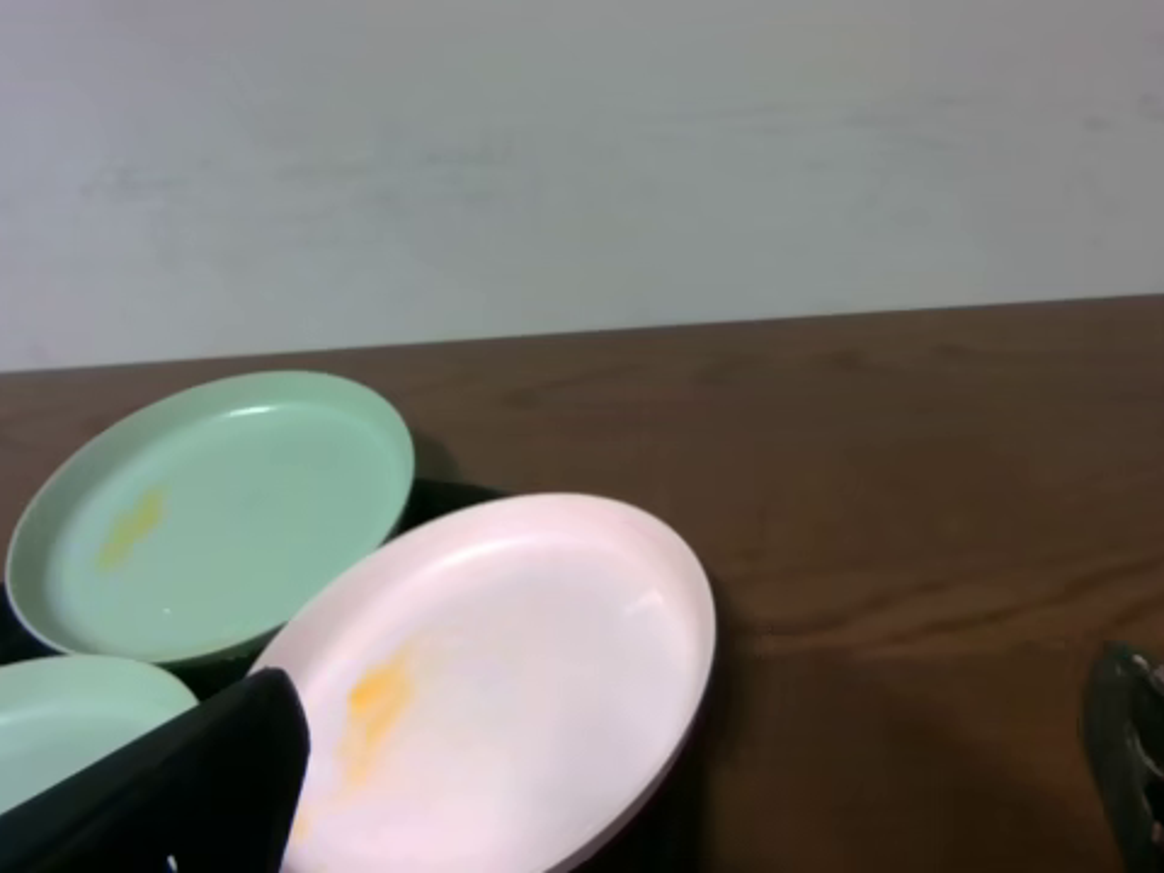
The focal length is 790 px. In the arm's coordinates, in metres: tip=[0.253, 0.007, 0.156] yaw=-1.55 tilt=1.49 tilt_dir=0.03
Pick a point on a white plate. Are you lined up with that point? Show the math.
White plate: pixel (508, 680)
Spot straight below the gripper: below the picture
Offset right in the picture ≈ -0.077 m
Offset up in the picture ≈ 0.153 m
Picture right, in the arm's axes = (cos(yaw), sin(yaw)) = (cos(-1.55), sin(-1.55)) = (0.021, -1.000)
Picture up, in the arm's axes = (-sin(yaw), cos(yaw)) = (1.000, 0.021)
Move = offset right × picture right + offset up × picture up = -0.077 × (0.021, -1.000) + 0.153 × (1.000, 0.021) = (0.151, 0.080) m
New position = tip + move = (0.253, 0.007) + (0.151, 0.080) = (0.404, 0.087) m
Distance to move = √(0.151² + 0.080²) = 0.171 m
Lined up (within 0.02 m)? 0.171 ≥ 0.02, so no
